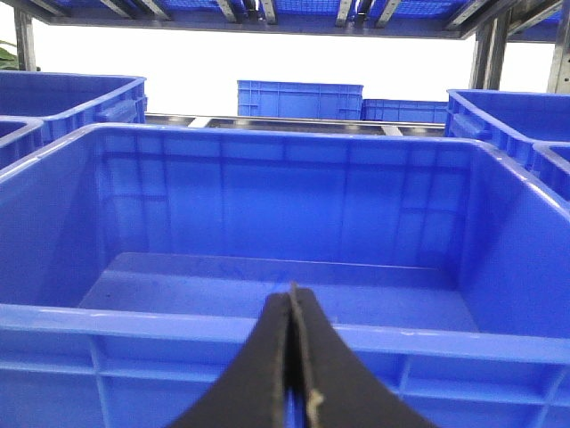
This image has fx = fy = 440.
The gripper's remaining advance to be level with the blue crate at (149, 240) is 38 cm.
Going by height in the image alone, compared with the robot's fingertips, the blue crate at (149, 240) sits higher.
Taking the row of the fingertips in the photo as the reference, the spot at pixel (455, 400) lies below it.
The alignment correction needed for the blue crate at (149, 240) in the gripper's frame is 17 cm to the left and 16 cm down.
